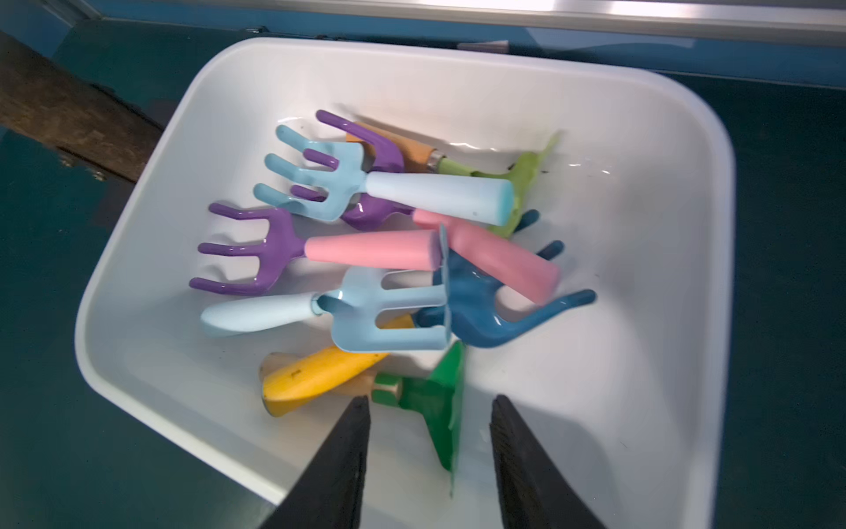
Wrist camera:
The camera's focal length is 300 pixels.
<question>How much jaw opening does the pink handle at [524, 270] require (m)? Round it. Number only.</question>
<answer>0.02</answer>
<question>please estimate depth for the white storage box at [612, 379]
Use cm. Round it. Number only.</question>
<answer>17</answer>
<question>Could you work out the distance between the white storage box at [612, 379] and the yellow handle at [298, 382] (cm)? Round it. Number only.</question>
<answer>19</answer>
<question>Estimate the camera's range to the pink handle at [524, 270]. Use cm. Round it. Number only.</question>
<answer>18</answer>
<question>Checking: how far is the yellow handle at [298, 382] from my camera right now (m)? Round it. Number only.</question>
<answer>0.18</answer>
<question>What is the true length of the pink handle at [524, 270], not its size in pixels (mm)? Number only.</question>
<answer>90</answer>
